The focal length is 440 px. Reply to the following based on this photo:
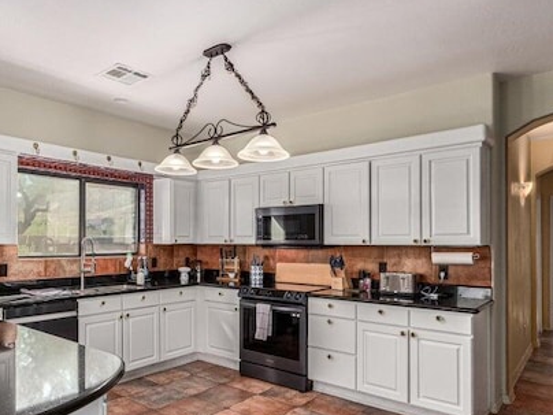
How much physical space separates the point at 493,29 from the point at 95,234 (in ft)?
12.5

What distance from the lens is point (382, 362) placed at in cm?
354

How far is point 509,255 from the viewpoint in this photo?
4.04 meters

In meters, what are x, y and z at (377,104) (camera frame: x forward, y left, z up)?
(4.32, -0.92, 0.95)

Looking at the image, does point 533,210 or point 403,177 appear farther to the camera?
point 533,210

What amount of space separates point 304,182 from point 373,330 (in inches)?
60.0

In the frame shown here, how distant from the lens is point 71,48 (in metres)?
2.91

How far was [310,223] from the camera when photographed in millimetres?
4192

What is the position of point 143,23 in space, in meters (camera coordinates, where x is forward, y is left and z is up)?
(2.63, 0.81, 1.11)

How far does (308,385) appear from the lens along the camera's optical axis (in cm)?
389

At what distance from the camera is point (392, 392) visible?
3481mm

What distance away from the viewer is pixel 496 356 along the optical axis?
377cm

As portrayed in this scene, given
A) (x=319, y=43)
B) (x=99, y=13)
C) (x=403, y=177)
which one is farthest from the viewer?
(x=403, y=177)

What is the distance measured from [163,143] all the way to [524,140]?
4099mm

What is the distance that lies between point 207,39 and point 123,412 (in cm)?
280

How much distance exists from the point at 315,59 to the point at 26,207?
2.85 meters

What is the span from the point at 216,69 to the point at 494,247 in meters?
2.64

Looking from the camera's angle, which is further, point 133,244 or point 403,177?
point 133,244

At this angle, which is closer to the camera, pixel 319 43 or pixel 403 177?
pixel 319 43

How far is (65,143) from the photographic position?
4.03m

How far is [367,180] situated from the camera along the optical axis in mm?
3983

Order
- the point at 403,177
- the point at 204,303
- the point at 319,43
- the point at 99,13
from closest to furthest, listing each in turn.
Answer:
the point at 99,13 → the point at 319,43 → the point at 403,177 → the point at 204,303

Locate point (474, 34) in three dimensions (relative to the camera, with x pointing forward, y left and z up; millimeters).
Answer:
(3064, -1243, 1096)
